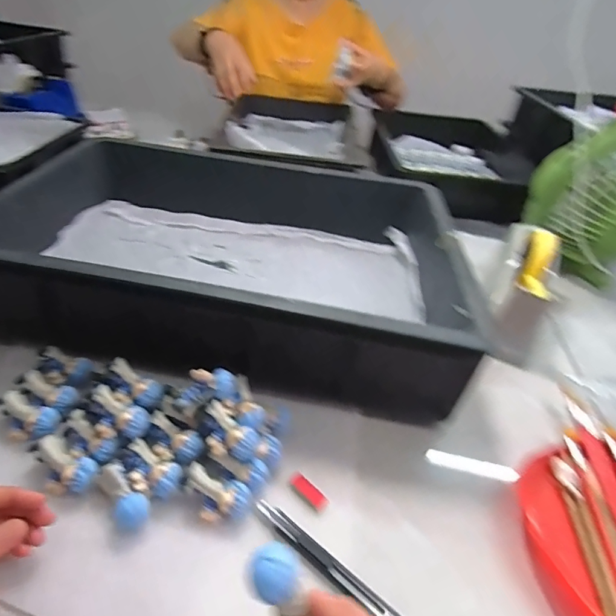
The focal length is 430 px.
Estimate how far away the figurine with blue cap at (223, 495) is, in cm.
36.4
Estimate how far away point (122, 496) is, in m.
0.351
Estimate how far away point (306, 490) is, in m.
0.386
